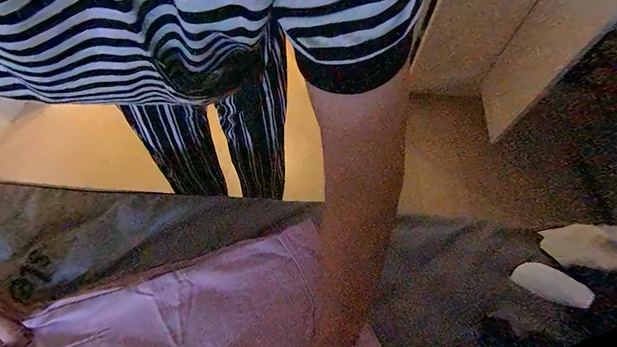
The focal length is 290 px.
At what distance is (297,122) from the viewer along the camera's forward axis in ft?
3.235

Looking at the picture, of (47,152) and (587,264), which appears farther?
(47,152)

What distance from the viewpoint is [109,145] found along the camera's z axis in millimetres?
1598

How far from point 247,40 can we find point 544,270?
0.544 meters

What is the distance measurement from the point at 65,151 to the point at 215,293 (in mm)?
1529

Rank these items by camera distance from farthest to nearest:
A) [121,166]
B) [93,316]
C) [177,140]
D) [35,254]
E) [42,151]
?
1. [121,166]
2. [42,151]
3. [177,140]
4. [35,254]
5. [93,316]

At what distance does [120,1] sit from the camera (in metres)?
0.157

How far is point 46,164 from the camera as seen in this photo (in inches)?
54.14

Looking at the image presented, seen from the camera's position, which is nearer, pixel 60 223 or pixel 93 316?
pixel 93 316

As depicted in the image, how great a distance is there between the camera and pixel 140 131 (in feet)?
1.880

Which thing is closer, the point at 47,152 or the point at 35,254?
the point at 35,254

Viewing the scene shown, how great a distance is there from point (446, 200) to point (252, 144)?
0.406 meters

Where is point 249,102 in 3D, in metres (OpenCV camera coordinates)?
(-0.106, -0.128, 0.522)

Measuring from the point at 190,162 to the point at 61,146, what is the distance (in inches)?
49.26

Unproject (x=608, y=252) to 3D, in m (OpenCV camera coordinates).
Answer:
(0.480, 0.127, 0.464)

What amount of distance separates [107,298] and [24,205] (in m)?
0.280

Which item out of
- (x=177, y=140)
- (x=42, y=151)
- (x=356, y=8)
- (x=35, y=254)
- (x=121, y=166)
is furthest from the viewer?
(x=121, y=166)

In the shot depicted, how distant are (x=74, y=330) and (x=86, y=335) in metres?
0.016

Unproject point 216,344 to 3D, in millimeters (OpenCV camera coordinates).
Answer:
(-124, 229, 388)

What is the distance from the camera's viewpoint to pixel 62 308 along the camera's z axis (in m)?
0.391

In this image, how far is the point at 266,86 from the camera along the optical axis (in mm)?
514

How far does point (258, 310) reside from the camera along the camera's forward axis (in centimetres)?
41.5

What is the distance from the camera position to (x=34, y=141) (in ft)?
4.529
